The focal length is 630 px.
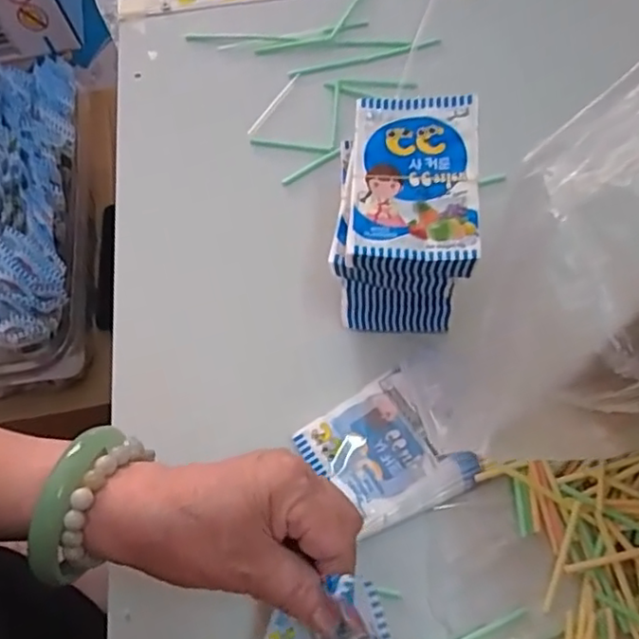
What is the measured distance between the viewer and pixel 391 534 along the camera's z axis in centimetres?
36.0

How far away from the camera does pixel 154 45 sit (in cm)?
51.8

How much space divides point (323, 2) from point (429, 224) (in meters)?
0.287

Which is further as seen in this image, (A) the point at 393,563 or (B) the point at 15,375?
(B) the point at 15,375

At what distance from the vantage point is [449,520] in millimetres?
356

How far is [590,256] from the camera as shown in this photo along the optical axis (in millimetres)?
206

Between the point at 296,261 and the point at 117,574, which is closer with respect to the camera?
the point at 117,574

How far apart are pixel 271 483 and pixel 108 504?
74 mm

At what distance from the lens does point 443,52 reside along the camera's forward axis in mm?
500

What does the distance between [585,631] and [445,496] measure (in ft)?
0.315

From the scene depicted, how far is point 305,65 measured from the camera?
49.7cm

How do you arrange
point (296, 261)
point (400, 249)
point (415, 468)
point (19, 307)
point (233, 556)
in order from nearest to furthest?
point (233, 556) < point (400, 249) < point (415, 468) < point (296, 261) < point (19, 307)

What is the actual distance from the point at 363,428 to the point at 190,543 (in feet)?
0.433

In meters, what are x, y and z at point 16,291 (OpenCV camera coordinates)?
(-0.252, -0.023, 0.521)

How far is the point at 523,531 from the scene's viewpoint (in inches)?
13.54

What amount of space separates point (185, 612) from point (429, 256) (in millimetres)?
241

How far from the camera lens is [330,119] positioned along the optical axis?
471 mm

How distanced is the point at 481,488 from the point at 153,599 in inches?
7.78

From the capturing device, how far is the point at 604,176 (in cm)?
20.1

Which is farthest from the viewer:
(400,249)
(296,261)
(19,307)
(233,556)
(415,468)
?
(19,307)

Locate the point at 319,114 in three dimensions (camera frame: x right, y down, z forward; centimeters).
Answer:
(0.0, -15.5, 47.3)

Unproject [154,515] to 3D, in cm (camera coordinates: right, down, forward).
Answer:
(-7.3, 8.7, 27.7)

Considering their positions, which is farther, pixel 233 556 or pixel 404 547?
pixel 404 547
